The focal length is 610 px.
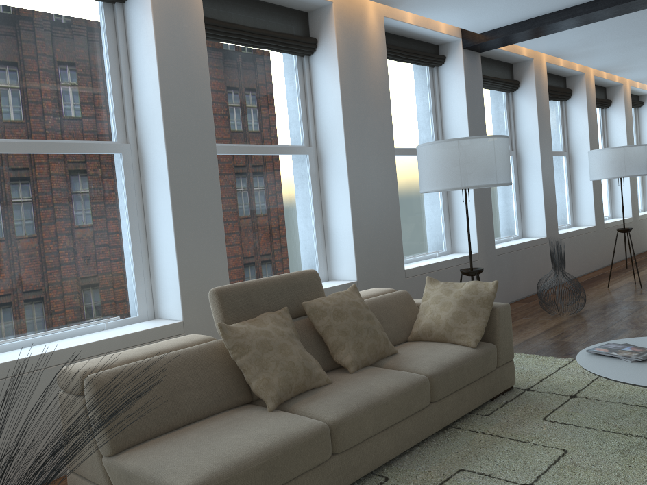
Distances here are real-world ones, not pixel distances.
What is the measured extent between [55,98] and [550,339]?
431 centimetres

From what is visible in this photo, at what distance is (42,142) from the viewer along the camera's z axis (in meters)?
3.56

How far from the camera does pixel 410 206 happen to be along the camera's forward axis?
249 inches

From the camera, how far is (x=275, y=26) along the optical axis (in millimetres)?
4911

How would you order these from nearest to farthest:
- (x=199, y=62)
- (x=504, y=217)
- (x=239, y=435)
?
(x=239, y=435), (x=199, y=62), (x=504, y=217)

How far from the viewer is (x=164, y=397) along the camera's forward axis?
106 inches

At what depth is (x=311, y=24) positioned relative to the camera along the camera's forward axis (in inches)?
204

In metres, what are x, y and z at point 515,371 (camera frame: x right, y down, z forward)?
(1.38, 0.93, 4.39)

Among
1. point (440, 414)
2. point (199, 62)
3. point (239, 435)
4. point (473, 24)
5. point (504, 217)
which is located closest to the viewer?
point (239, 435)

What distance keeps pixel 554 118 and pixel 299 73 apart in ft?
18.1

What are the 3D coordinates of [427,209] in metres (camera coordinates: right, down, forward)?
(1.12, -0.36, 6.55)

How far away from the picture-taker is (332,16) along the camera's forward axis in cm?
502

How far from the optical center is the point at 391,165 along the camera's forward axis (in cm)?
553

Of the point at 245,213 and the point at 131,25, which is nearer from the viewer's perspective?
the point at 131,25

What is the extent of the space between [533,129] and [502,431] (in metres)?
5.58

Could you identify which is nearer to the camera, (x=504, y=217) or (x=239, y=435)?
(x=239, y=435)

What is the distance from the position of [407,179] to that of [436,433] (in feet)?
11.2

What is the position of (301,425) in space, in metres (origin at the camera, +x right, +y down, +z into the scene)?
(-0.09, 0.79, 2.63)

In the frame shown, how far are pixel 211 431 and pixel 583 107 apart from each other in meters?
8.51

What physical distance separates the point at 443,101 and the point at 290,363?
459 cm

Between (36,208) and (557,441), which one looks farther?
(36,208)

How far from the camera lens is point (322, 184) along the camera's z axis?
529cm

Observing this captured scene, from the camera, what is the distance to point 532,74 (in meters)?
7.90
